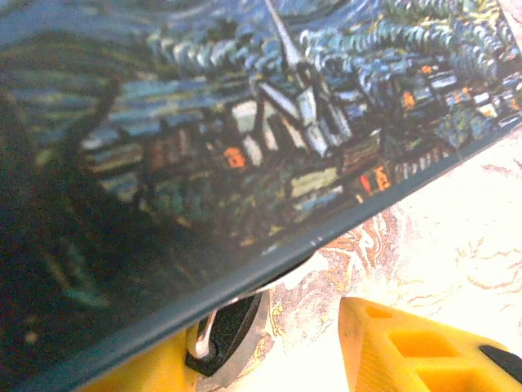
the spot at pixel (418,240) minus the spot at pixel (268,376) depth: 4.8 cm
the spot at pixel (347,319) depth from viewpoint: 8.4 cm
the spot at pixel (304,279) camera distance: 12.5 cm
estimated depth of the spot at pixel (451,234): 17.1 cm
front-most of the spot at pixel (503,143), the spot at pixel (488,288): the spot at pixel (488,288)
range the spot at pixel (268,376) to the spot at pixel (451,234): 12.4 cm
